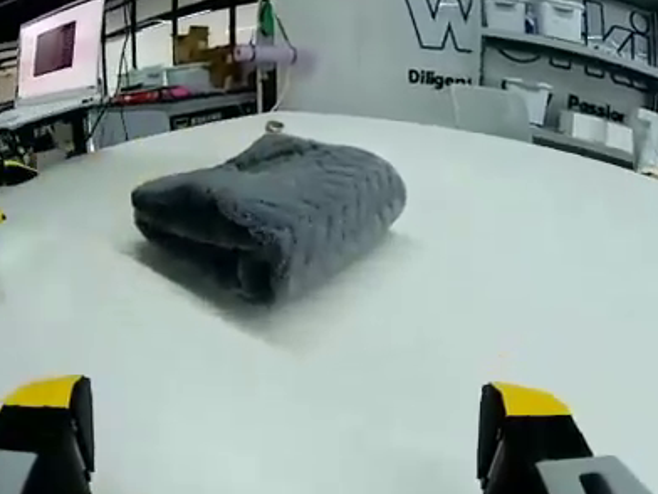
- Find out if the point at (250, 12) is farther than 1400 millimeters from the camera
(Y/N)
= Y
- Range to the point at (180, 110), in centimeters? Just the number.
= 214.2
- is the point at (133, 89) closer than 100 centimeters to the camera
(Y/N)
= N
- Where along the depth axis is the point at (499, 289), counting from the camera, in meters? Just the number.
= 0.256
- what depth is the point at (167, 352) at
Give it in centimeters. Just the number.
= 18.5
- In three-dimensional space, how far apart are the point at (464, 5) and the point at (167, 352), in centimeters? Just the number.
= 285.9
